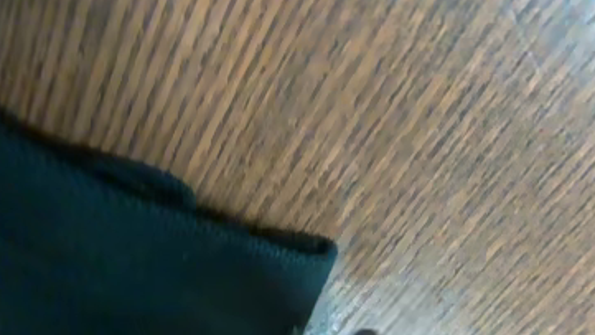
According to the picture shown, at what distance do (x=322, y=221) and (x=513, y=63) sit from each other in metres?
0.041

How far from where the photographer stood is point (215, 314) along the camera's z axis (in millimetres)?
106

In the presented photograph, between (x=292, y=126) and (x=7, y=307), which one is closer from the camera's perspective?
(x=292, y=126)

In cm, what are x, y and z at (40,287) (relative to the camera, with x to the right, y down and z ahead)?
(-5.0, 2.3, 10.7)

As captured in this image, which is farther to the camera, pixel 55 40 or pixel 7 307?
pixel 7 307

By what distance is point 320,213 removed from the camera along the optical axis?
94 mm

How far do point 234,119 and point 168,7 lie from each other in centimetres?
2.0

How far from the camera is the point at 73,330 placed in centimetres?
11.2

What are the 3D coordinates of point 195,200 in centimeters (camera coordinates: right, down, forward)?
(-1.8, 0.6, 9.6)

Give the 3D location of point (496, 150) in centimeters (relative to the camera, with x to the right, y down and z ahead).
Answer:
(3.3, -0.3, 8.6)

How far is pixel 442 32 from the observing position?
7.7 cm

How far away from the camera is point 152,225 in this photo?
9.7 centimetres

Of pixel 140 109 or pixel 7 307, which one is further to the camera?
pixel 7 307

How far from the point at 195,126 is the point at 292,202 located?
0.83 inches

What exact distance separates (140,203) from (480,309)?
0.067 m

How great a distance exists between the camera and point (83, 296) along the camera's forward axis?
0.350ft

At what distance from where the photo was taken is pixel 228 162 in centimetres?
9.1

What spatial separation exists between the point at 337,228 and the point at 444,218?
0.019 metres

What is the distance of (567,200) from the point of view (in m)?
0.089

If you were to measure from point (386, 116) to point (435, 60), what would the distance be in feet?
0.038

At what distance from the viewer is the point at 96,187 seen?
0.094 meters
